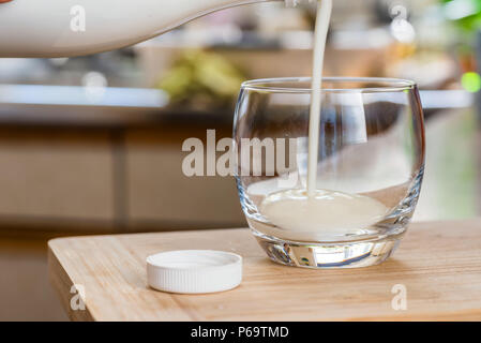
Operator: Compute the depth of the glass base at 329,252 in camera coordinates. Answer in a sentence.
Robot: It's 541 millimetres away.
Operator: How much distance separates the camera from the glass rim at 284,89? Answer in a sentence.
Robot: The glass rim at 284,89 sits about 538 millimetres away.
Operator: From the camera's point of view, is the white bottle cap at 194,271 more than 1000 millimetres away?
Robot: no
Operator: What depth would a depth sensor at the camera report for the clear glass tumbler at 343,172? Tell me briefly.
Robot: Estimated at 534 millimetres.
